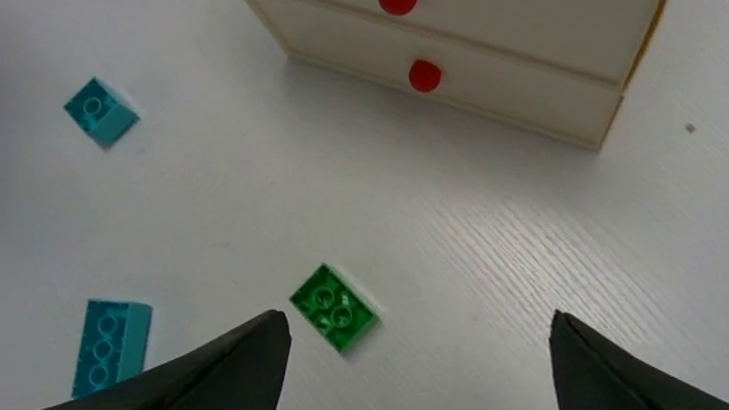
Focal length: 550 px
Compared to the teal-blue lego at (117, 325), does the green lego at (324, 300) lie to the left or the right in this wrist-camera image? Right.
Relative to the drawer at (541, 99), is the gripper positioned on the left or the right in this image? Left.
Should the drawer at (541, 99) go down or up in the frame in order to reach the green lego at (324, 300)? Down.
